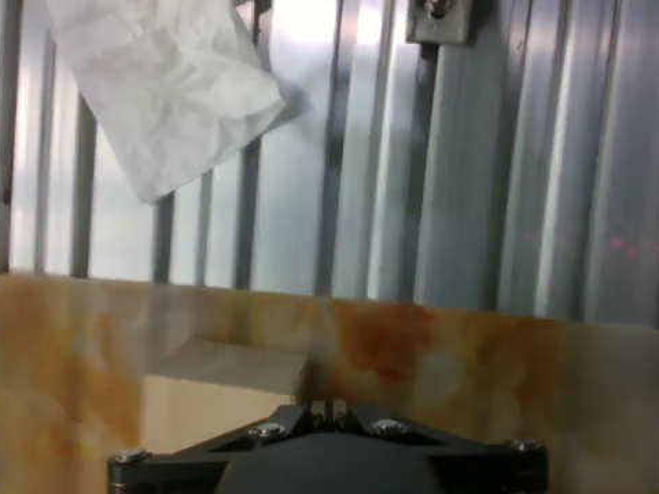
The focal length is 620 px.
does point <70, 353> sit further than 0.67 m away from the lens
Nope

For this image, determine the depth of point <161, 201>. Answer in meters.
0.300

how far between point <217, 271> and point <247, 323>
Answer in meters.
0.029

how far away is point <217, 271> from the camera in this shot
Answer in meters.
0.301

Camera distance of point <247, 323> (meters)?
0.301

How much distance separates the camera from point <463, 74> (meters)?
0.285

Tell me how far into the scene point <70, 184> sits, measured from the camera. Answer in meters.
0.302

What is the depth value of point <456, 224> (meters)?
0.291

